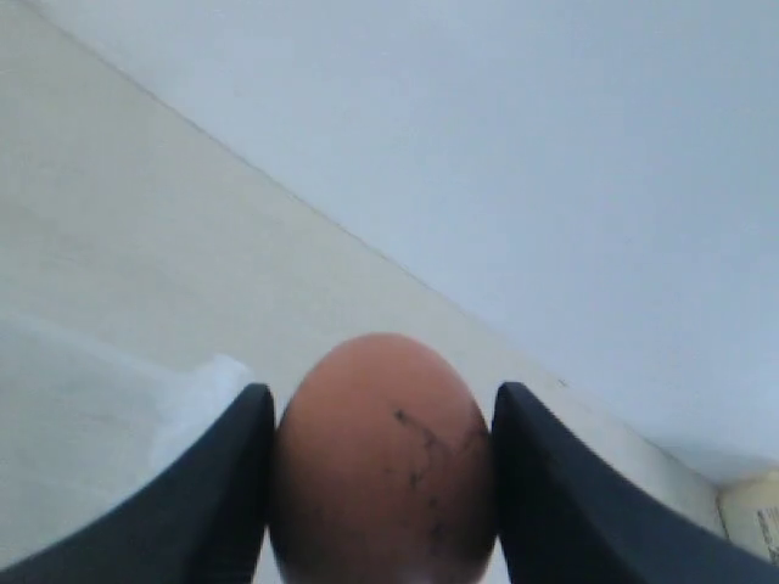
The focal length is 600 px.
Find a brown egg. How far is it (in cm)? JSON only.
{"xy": [384, 469], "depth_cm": 9.4}
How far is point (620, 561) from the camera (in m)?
0.064
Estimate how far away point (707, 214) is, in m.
0.537
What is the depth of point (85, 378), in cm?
32.6
